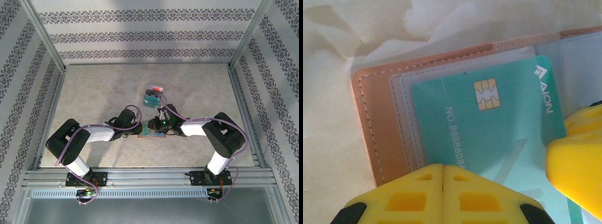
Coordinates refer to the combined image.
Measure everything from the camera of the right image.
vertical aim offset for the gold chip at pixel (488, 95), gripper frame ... up: 3.1 centimeters
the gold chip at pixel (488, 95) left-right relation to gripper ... right
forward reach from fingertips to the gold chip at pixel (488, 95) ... 0.9 centimeters
